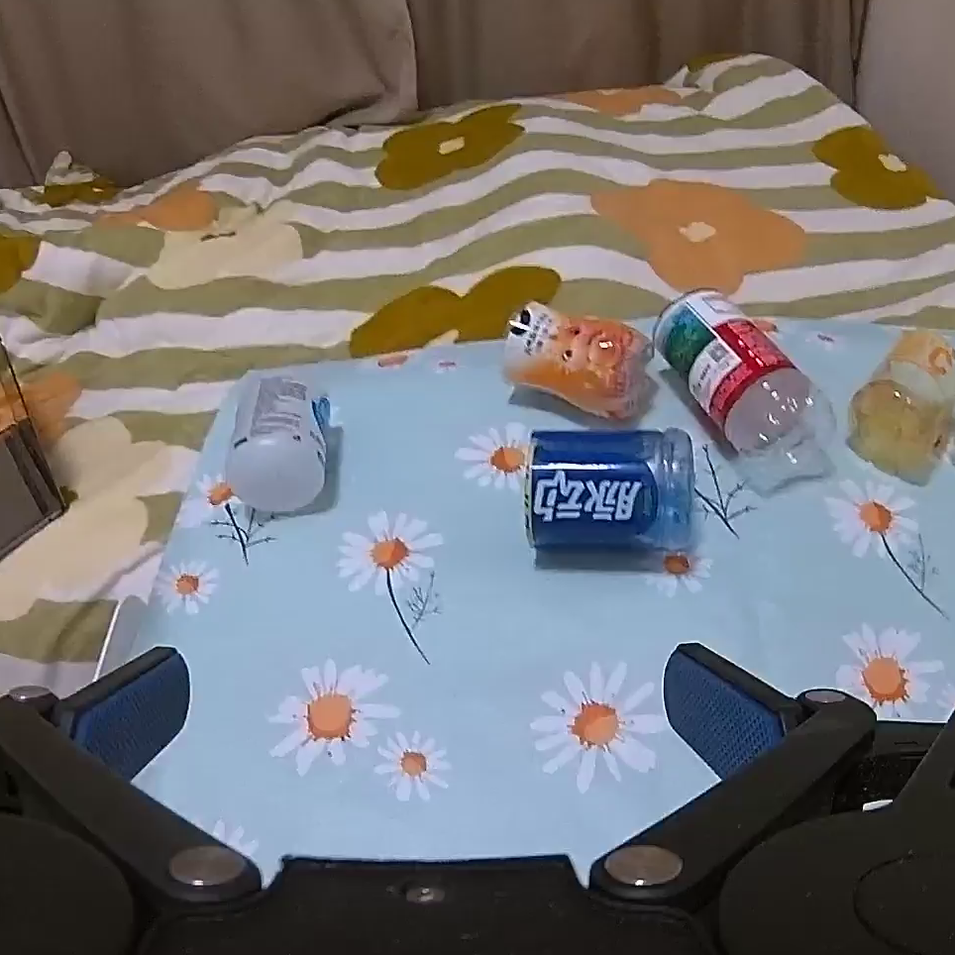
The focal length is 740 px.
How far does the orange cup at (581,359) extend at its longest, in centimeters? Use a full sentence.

Physically, the orange cup at (581,359) is about 9.3 centimetres in length.

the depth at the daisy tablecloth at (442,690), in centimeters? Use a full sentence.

In camera coordinates, the daisy tablecloth has a depth of 35.9 centimetres.

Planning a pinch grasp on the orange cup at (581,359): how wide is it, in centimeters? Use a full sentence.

The true width of the orange cup at (581,359) is 5.5 centimetres.

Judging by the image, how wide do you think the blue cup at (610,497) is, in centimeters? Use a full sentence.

To grasp the blue cup at (610,497), the gripper must open about 8.6 centimetres.

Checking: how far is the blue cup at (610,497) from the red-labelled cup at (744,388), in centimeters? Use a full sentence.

Between the blue cup at (610,497) and the red-labelled cup at (744,388), the distance is 11.0 centimetres.

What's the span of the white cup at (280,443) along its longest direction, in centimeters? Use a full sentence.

In real life, the white cup at (280,443) is about 8.6 centimetres long.

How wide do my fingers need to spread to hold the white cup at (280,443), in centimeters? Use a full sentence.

The width across the white cup at (280,443) works out to 5.7 centimetres.

